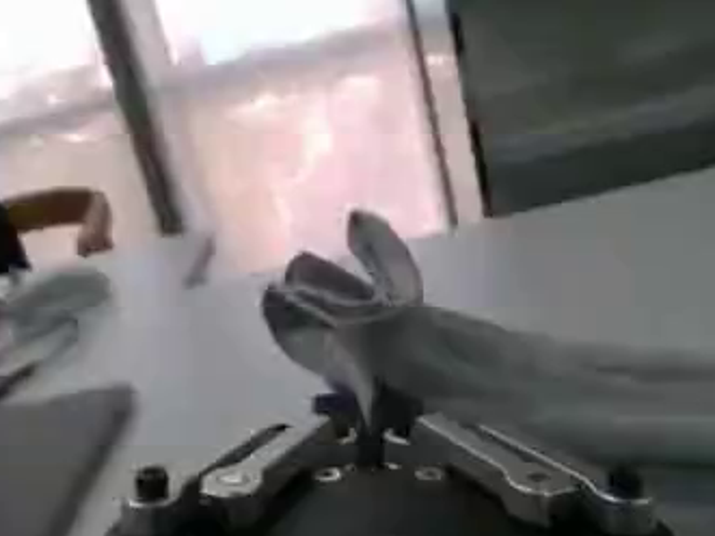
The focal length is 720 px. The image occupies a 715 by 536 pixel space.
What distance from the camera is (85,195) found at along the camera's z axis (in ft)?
5.315

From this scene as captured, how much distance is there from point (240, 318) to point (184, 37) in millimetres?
1303

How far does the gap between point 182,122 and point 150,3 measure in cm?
29.1

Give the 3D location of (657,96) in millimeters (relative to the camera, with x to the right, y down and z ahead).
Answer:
(499, -288, 1197)

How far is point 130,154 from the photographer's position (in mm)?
1794

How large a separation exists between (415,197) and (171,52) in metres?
0.697

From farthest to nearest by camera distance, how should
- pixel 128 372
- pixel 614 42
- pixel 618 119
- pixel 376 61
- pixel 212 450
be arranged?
pixel 376 61, pixel 614 42, pixel 618 119, pixel 128 372, pixel 212 450

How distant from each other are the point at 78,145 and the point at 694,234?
162.3 cm

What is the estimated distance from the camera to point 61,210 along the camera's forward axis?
1.659 m

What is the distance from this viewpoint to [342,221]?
5.954 ft

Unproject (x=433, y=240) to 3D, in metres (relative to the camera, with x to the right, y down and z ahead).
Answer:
(0.064, -0.024, 0.624)

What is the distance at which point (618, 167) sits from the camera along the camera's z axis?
152.6 centimetres

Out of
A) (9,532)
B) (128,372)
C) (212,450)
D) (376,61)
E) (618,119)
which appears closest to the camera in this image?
(9,532)

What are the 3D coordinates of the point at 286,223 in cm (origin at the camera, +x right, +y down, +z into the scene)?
(-18.6, -11.6, 182.8)

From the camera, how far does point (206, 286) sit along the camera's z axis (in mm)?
655

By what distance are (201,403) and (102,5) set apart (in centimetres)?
148.4

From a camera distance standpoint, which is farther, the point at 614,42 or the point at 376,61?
the point at 376,61

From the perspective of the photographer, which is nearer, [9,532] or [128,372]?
[9,532]

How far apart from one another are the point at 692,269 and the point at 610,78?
1.036 m

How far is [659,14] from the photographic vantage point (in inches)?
57.36

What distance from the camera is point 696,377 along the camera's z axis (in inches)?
13.47

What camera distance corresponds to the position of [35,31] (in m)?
1.691

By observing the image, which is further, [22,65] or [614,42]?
[22,65]
